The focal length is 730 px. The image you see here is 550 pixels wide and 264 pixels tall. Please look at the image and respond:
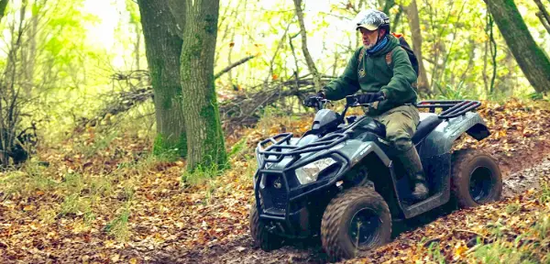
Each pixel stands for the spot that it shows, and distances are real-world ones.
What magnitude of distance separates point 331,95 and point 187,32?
3776 mm

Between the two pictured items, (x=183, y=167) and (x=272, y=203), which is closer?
(x=272, y=203)

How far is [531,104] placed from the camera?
11.2 meters

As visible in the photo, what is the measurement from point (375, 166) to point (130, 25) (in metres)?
16.1

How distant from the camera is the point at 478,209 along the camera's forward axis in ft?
23.0

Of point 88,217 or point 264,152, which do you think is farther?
point 88,217

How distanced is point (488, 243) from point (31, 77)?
36.8 feet

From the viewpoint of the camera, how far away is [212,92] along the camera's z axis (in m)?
10.7

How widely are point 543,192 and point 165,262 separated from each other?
12.2 ft

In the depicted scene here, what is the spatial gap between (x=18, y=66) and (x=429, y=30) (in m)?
13.2

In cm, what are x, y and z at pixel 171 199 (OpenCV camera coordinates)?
(-139, 91, 988)

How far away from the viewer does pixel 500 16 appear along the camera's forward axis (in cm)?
1198

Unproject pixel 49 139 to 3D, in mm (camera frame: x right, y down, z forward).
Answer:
(-3983, 138, 12953)

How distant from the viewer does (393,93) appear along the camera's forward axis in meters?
6.62

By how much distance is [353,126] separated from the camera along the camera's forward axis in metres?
6.57

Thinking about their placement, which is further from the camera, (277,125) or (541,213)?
(277,125)

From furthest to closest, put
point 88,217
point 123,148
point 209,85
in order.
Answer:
point 123,148 > point 209,85 > point 88,217

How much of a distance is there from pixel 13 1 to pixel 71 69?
1046cm

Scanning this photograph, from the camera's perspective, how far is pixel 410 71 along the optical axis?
6766mm

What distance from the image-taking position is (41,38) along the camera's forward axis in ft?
67.4

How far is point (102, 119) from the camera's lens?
13.5 meters

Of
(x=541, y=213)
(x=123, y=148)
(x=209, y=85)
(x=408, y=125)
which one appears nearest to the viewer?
(x=541, y=213)

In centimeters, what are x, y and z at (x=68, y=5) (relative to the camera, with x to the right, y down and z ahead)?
(-566, -348, 2005)
